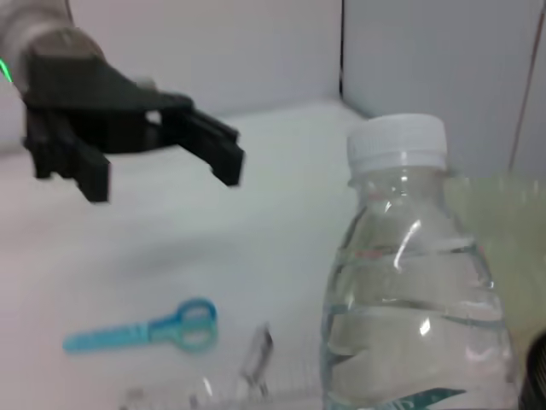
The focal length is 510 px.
Looking at this photo, what's the depth of the scissors @ [144, 332]? 41.9 cm.
Is the surface at [59, 303] nearer to the point the photo was taken from than the surface at [51, 226]? Yes.
Give me the range from the camera to the surface at [89, 326]. 43.9 cm.
Guess how far the surface at [461, 73] is from the lens. 60.1 cm.
Distance of the surface at [108, 15] from the lens? 70.5 cm.
The surface at [161, 301] — depth? 46.3 cm.
Please tell me the depth of the surface at [328, 176] as seen from the camera. 65.5 cm.
